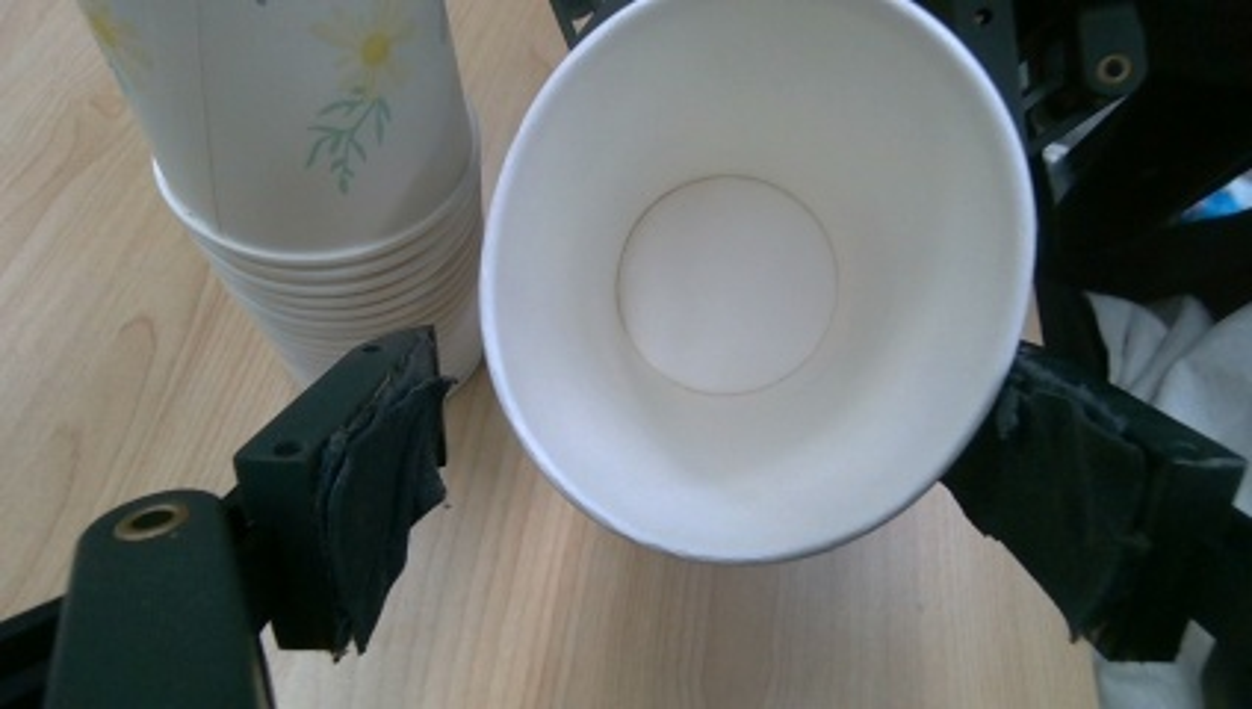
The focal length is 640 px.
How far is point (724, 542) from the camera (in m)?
0.081
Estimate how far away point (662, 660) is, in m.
0.199
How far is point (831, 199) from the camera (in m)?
0.100
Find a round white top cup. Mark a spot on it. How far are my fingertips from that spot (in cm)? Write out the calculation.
Where the fingertips would meet: pixel (682, 366), depth ≈ 11.2 cm
Round white top cup: pixel (757, 258), depth ≈ 11.3 cm
Forward = object depth − fingertip depth = 11.3 − 11.2 = 0.1 cm
Right of the fingertips ≈ 1.3 cm
Down from the fingertips ≈ -1.9 cm
Straight-line distance = √(forward² + right² + down²) = √(0.1² + 1.3² + (-1.9)²) = 2.3 cm
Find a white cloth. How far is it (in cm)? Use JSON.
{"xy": [1179, 355], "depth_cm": 27.9}
